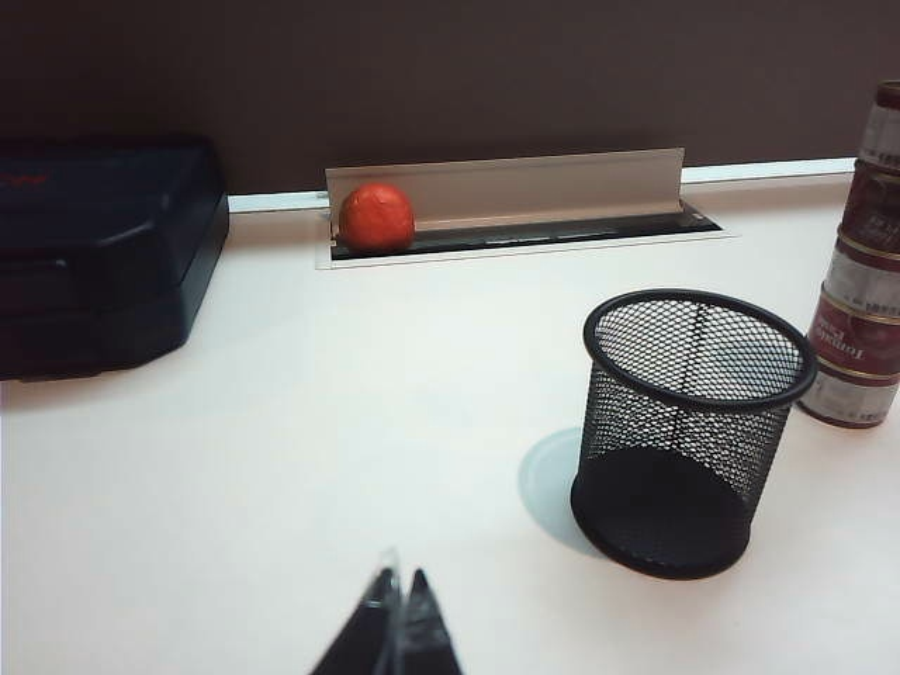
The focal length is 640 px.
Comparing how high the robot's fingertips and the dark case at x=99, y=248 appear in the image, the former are lower.
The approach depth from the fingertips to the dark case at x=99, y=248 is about 29.3 cm.
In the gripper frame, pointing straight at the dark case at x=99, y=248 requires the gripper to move down.
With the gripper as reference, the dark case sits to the left.
